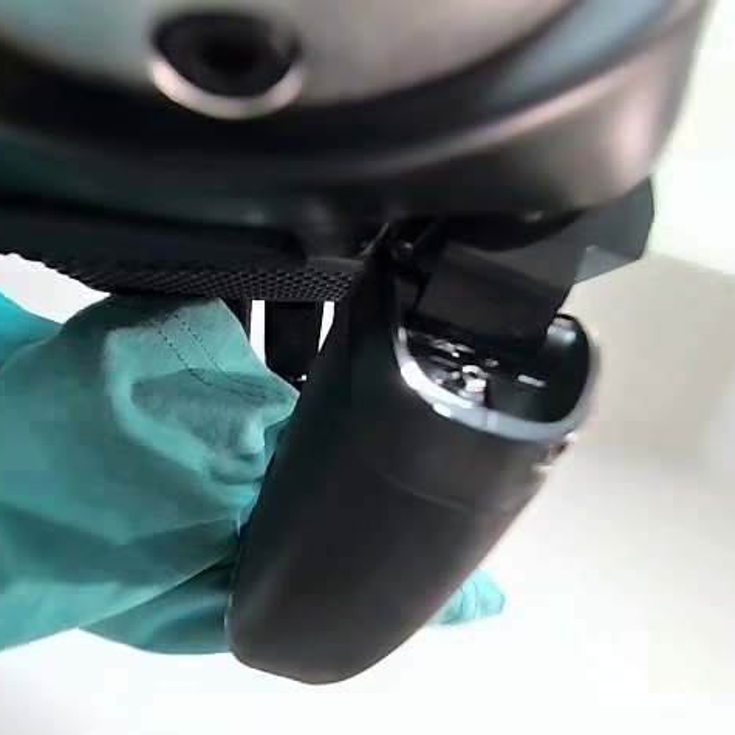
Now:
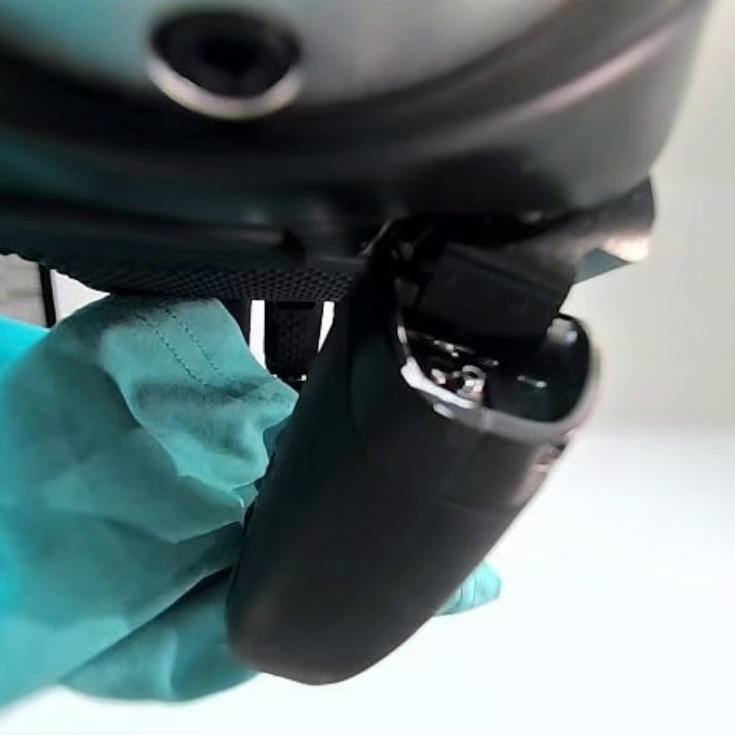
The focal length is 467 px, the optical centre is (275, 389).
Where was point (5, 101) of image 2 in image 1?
on the gripper
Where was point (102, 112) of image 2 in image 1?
on the gripper
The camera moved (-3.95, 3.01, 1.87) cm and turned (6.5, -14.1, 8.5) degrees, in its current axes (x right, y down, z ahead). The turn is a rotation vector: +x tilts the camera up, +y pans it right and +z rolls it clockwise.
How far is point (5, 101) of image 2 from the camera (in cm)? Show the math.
Same point in image 1: it moves with the camera, so can't triangulate
Depth ≈ 4.2 cm
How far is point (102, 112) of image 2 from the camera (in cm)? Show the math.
Same point in image 1: it moves with the camera, so can't triangulate
Depth ≈ 4.4 cm
